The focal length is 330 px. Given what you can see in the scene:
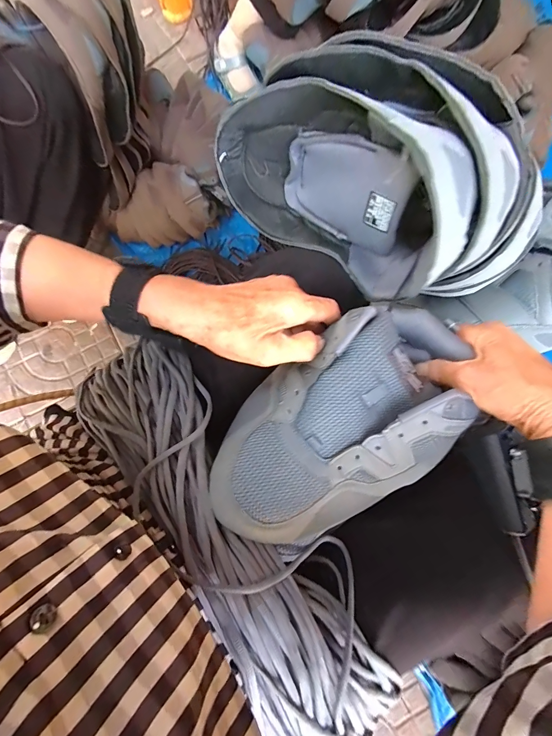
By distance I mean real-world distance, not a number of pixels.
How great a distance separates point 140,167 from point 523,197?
2.242ft

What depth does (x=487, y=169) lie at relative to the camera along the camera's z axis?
231 mm

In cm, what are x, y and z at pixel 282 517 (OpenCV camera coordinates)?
(0.5, 11.1, 24.4)

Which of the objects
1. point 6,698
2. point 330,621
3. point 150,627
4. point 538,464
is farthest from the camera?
point 330,621

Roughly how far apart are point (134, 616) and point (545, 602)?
22.6cm

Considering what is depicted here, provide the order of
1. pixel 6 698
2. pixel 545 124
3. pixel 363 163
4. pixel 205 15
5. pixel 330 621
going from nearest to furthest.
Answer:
pixel 6 698, pixel 330 621, pixel 363 163, pixel 545 124, pixel 205 15

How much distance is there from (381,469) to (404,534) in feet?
0.262

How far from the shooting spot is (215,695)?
180mm

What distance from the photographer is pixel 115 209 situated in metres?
0.689

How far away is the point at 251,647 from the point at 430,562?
155 mm

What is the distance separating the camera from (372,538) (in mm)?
294

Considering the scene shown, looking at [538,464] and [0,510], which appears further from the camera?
[538,464]

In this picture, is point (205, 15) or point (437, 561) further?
point (205, 15)

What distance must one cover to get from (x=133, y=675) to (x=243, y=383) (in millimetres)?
204

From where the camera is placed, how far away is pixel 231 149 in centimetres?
33.1

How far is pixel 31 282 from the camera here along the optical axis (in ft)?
0.770

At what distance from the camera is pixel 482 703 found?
16.0 centimetres

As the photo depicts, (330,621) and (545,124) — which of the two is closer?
(330,621)

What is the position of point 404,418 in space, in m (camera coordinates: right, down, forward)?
(0.094, 0.037, 0.238)

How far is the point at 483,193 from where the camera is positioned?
24.0 centimetres

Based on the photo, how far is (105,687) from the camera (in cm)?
15.4

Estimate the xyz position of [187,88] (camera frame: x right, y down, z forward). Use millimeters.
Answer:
(-192, -610, 715)

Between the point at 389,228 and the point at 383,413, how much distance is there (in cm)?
16.8
